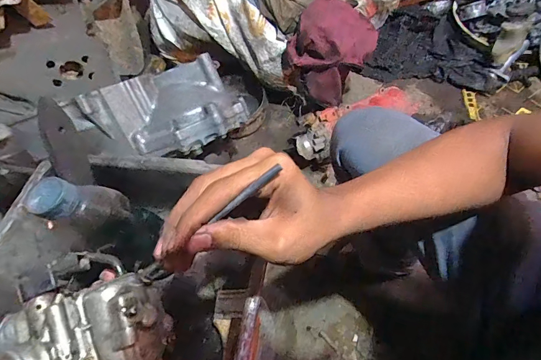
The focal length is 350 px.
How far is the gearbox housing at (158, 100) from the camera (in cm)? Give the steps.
Endpoints: (91, 138), (237, 90)
True span ~ 29.9 cm
Apparent span = sqrt((237 - 91)**2 + (138 - 90)**2) = 154 px
Distance = focal length * true span / apparent span = 350 * 29.9 / 154 = 68.0 cm
